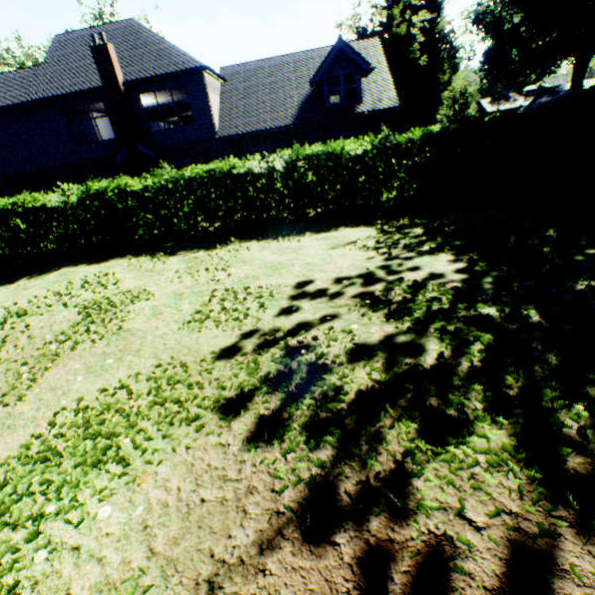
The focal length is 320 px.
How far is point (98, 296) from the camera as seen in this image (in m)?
7.88

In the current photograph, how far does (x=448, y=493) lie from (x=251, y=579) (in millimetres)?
1549

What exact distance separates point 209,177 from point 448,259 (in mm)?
7949

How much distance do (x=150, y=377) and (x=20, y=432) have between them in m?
1.55

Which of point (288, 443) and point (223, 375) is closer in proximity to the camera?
point (288, 443)

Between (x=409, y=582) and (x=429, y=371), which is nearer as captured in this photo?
(x=409, y=582)

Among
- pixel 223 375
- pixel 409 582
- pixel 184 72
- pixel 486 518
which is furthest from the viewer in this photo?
pixel 184 72

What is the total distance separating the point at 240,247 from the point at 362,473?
7.38 metres

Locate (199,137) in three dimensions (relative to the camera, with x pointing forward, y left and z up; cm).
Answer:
(1911, 590, 959)

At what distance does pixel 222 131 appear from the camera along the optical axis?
749 inches

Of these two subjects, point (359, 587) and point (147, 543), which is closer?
point (359, 587)

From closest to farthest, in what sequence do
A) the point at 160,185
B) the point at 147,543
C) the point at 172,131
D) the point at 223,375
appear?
1. the point at 147,543
2. the point at 223,375
3. the point at 160,185
4. the point at 172,131

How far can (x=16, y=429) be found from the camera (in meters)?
3.91

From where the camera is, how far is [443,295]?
5.03 metres

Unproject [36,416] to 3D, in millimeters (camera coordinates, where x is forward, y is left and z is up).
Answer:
(4084, 3392, -1550)

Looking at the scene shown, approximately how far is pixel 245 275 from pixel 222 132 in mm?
15254

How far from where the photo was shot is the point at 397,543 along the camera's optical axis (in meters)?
2.22

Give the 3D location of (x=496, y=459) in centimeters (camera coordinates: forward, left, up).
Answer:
(254, -157, -128)

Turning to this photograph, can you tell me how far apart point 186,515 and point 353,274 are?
4.86 m

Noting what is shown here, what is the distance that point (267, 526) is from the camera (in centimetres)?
244

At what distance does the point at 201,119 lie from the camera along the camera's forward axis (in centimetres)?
1870

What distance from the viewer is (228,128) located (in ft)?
62.5

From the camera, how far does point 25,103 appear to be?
1820cm
